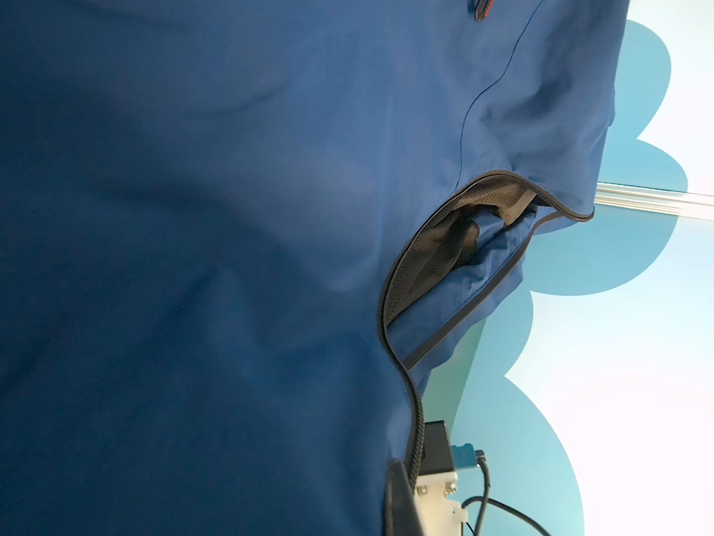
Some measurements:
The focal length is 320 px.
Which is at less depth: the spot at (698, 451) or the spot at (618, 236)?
the spot at (698, 451)
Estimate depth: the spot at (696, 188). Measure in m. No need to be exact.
about 0.58 metres
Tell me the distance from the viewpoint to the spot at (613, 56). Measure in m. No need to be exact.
about 0.18 metres
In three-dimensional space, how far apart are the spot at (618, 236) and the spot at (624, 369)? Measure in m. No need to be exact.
about 0.27 metres
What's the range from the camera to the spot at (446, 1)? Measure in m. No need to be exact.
about 0.15 metres
